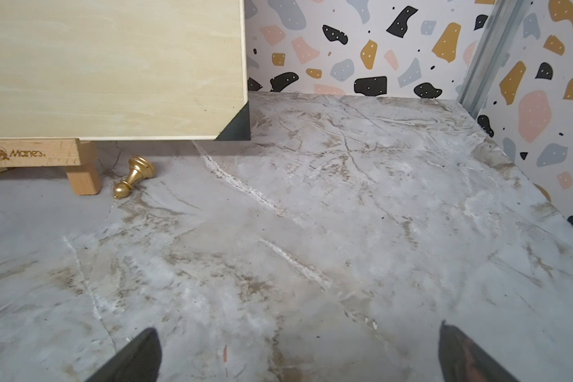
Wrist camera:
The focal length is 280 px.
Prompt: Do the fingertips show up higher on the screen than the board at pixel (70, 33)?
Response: No

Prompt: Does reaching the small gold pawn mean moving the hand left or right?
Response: Left

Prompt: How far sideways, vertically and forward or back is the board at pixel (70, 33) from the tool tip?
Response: Left by 0.181 meters, up by 0.086 meters and forward by 0.180 meters

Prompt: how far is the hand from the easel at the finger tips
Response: Approximately 0.248 meters

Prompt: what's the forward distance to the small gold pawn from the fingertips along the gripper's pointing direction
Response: Approximately 0.183 meters

